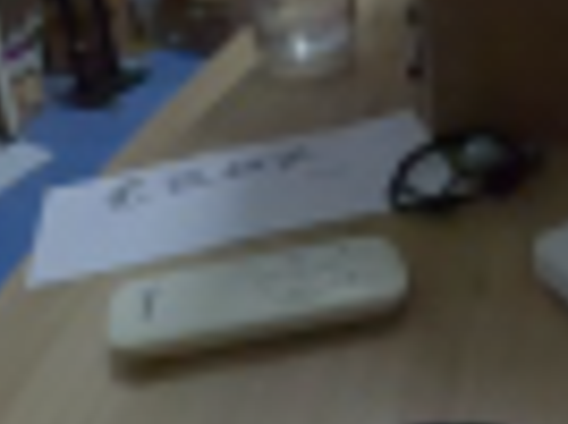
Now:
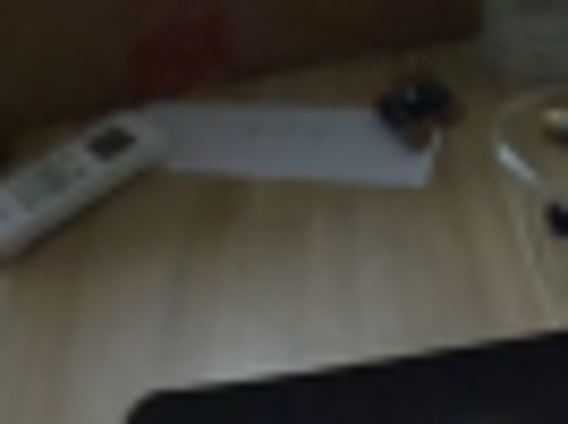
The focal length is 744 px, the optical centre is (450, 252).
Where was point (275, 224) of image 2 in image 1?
out of view
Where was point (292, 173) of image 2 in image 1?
out of view
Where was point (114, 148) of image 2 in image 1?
out of view
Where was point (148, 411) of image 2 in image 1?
out of view
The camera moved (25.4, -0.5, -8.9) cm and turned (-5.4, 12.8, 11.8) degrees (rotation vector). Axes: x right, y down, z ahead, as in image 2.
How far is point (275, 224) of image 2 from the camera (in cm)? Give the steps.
Same point in image 1: out of view, so can't triangulate
Depth by eye ≈ 38.1 cm
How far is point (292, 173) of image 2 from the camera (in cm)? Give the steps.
Same point in image 1: out of view, so can't triangulate
Depth by eye ≈ 41.2 cm
